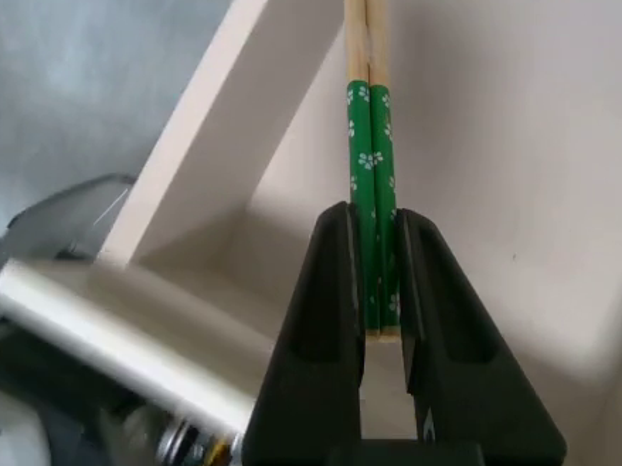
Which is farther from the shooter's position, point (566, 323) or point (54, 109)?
point (54, 109)

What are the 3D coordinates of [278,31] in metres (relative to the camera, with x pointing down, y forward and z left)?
(-0.128, 0.297, 0.020)

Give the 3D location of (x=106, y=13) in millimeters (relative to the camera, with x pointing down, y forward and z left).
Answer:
(-395, 855, 365)

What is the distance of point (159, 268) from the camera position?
0.309 m

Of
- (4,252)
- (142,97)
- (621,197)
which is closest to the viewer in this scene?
(621,197)

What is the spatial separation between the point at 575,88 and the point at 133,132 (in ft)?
2.328

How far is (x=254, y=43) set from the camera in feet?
0.912

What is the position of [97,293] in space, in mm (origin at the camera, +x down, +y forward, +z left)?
(30, 231, 103)

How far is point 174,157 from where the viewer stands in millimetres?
268

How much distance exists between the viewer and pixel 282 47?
31.4 centimetres

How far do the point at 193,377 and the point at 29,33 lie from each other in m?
0.921

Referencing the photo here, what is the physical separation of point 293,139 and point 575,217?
0.237 m

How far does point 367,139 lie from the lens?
0.463 ft

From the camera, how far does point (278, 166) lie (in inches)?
15.51

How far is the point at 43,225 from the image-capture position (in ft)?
1.917

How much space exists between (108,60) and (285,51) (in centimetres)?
65.7

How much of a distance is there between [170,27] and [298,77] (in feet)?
1.907

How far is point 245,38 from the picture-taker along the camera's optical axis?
267 mm

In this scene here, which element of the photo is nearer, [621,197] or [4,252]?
[621,197]

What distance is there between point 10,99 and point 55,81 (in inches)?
3.77

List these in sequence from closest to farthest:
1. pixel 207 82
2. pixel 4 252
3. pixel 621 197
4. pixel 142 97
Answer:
pixel 207 82 → pixel 621 197 → pixel 4 252 → pixel 142 97

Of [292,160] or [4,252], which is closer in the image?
[292,160]

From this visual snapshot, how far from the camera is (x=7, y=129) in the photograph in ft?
2.884
